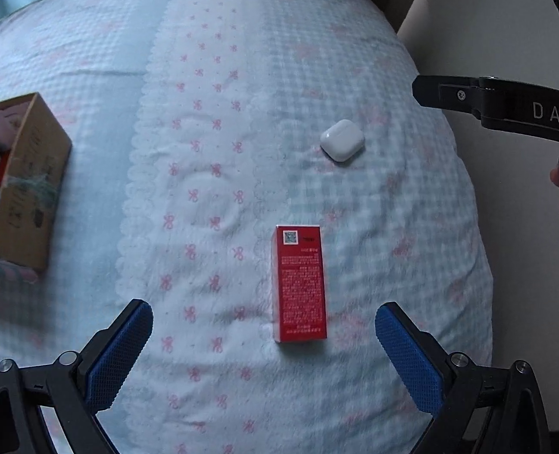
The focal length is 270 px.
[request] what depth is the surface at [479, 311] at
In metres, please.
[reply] 0.301 m
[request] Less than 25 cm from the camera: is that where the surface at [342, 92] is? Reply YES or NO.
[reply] NO
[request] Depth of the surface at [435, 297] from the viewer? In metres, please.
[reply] 0.282 m
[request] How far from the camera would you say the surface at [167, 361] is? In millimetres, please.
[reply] 208 mm
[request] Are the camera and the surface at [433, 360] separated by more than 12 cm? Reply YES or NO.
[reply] NO
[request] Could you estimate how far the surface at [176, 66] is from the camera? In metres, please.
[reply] 0.296 m
